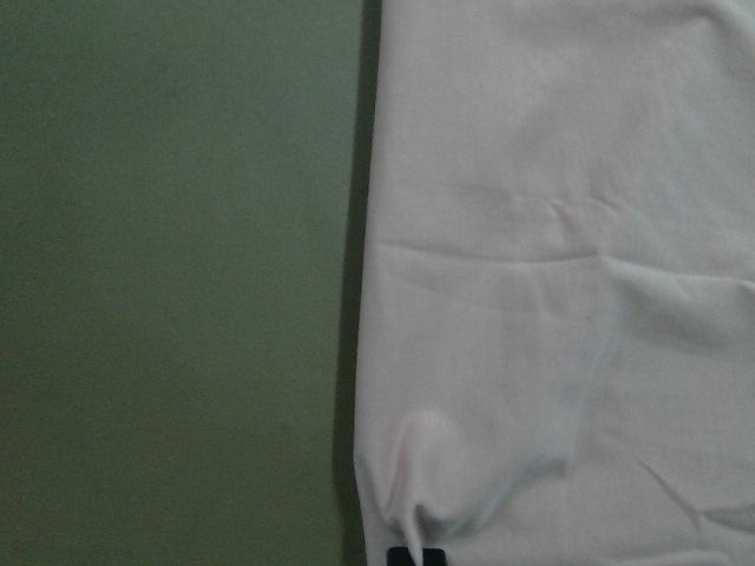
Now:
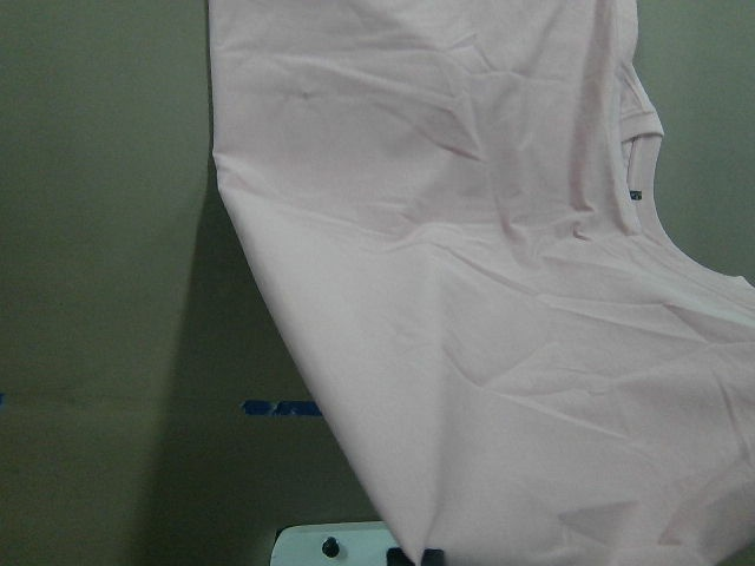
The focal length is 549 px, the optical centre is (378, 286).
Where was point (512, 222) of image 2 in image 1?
out of view
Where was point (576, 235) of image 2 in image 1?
out of view
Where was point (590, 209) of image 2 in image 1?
out of view
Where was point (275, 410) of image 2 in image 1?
out of view
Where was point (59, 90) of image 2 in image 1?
out of view
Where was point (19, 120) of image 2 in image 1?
out of view
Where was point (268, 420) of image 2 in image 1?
out of view
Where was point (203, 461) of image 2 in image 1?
out of view
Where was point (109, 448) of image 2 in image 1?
out of view
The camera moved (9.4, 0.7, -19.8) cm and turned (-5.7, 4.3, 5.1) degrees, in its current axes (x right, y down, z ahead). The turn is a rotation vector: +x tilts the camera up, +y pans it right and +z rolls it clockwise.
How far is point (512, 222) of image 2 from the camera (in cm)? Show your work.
Match in image 1: out of view, so can't triangulate
Depth by eye ≈ 41.0 cm
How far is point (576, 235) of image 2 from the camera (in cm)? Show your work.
Match in image 1: out of view, so can't triangulate
Depth by eye ≈ 42.5 cm
